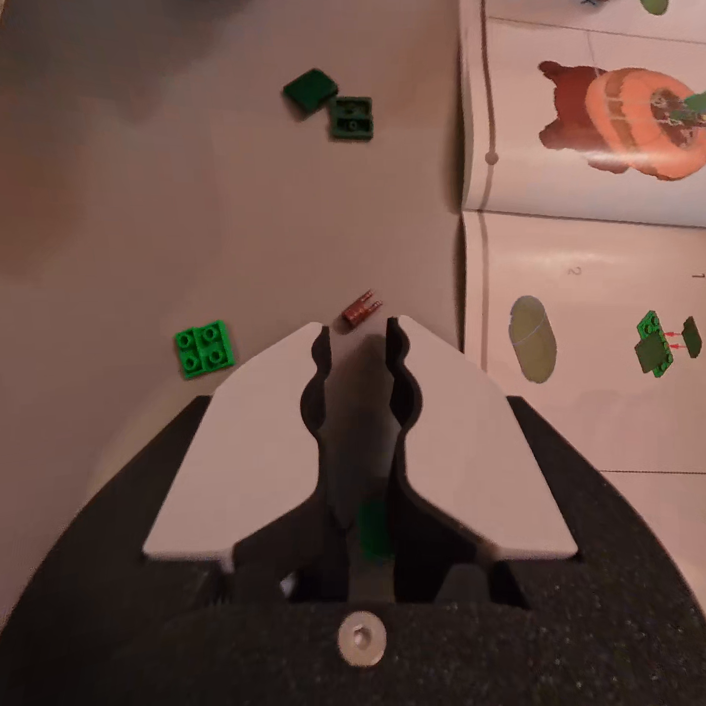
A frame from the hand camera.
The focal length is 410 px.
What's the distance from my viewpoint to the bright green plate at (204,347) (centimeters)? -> That's 14.4cm.
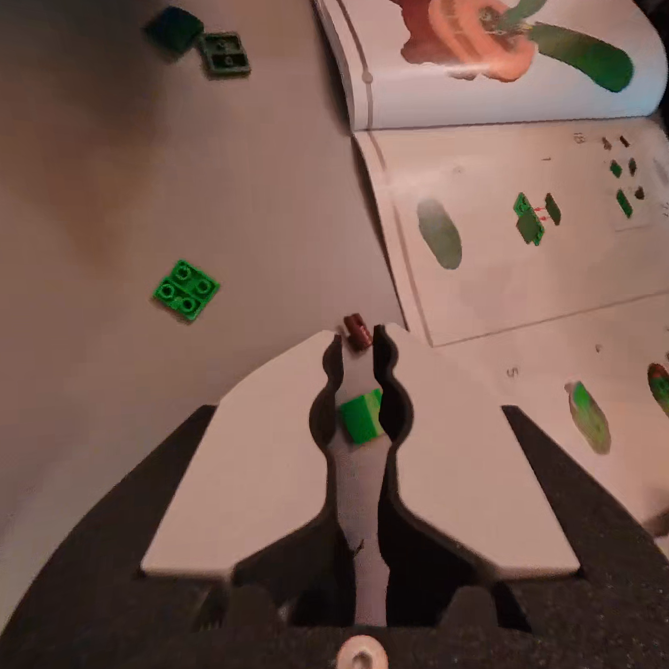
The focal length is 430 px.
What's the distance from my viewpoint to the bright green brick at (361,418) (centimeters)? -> That's 15.7cm.
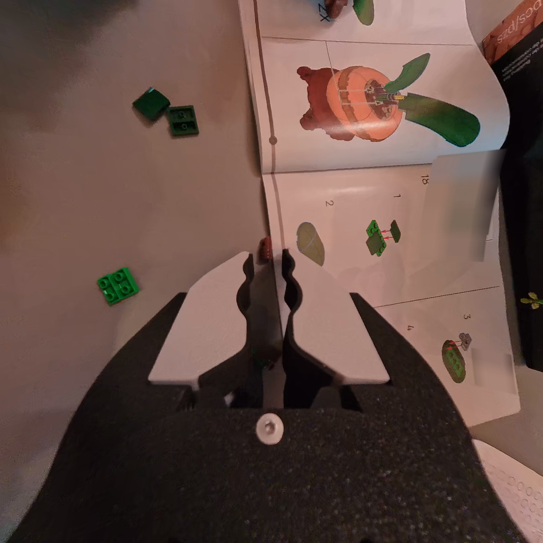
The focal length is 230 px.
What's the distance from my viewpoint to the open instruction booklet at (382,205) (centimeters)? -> That's 16.0cm.
